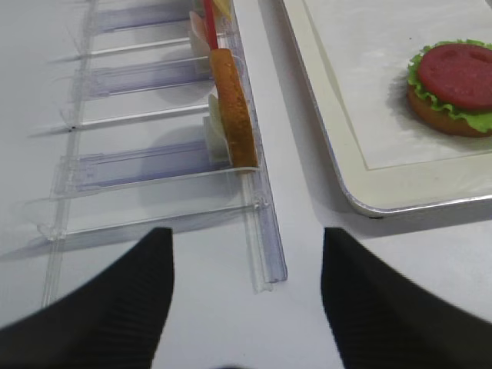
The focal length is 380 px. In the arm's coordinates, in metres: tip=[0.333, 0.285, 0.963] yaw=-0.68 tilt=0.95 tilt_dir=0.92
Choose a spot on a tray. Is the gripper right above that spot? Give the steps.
Tray: pixel (380, 192)
Spot straight below the gripper: (259, 337)
Gap right in the picture: about 0.102 m
Gap up in the picture: about 0.107 m
Picture right, in the arm's axes = (cos(yaw), sin(yaw)) = (cos(-0.68), sin(-0.68)) = (0.778, -0.629)
Picture up, in the arm's axes = (-sin(yaw), cos(yaw)) = (0.629, 0.778)
Move = gap right * picture right + gap up * picture up = 0.102 * (0.778, -0.629) + 0.107 * (0.629, 0.778) = (0.147, 0.019) m
Goal = tip + move = (0.333, 0.285) + (0.147, 0.019) = (0.480, 0.304) m
Distance to move = sqrt(0.147^2 + 0.019^2) = 0.148 m
Lined up (within 0.02 m)? 0.148 >= 0.02, so no
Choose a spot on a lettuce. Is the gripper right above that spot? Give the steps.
Lettuce: pixel (479, 121)
Spot straight below the gripper: (259, 337)
Gap right in the picture: about 0.189 m
Gap up in the picture: about 0.159 m
Picture right, in the arm's axes = (cos(yaw), sin(yaw)) = (cos(-0.68), sin(-0.68)) = (0.778, -0.629)
Picture up, in the arm's axes = (-sin(yaw), cos(yaw)) = (0.629, 0.778)
Move = gap right * picture right + gap up * picture up = 0.189 * (0.778, -0.629) + 0.159 * (0.629, 0.778) = (0.247, 0.005) m
Goal = tip + move = (0.333, 0.285) + (0.247, 0.005) = (0.580, 0.290) m
Distance to move = sqrt(0.247^2 + 0.005^2) = 0.247 m
Lined up (within 0.02 m)? 0.247 >= 0.02, so no
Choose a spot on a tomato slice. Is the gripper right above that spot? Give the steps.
Tomato slice: pixel (455, 71)
Spot straight below the gripper: (259, 337)
Gap right in the picture: about 0.184 m
Gap up in the picture: about 0.213 m
Picture right, in the arm's axes = (cos(yaw), sin(yaw)) = (cos(-0.68), sin(-0.68)) = (0.778, -0.629)
Picture up, in the arm's axes = (-sin(yaw), cos(yaw)) = (0.629, 0.778)
Move = gap right * picture right + gap up * picture up = 0.184 * (0.778, -0.629) + 0.213 * (0.629, 0.778) = (0.277, 0.050) m
Goal = tip + move = (0.333, 0.285) + (0.277, 0.050) = (0.610, 0.335) m
Distance to move = sqrt(0.277^2 + 0.050^2) = 0.281 m
Lined up (within 0.02 m)? 0.281 >= 0.02, so no
